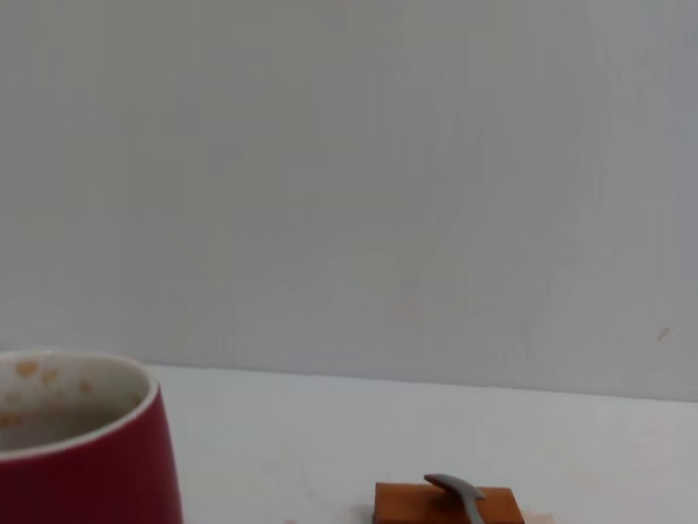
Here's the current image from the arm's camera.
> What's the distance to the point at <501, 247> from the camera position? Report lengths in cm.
about 42.7cm
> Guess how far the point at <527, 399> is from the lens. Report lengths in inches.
about 17.2in
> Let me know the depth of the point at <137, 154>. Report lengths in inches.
about 16.7in
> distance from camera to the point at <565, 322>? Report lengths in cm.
about 43.7cm
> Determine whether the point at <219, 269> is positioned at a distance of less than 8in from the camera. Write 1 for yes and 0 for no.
0
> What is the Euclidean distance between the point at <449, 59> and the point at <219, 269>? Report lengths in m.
about 0.196m
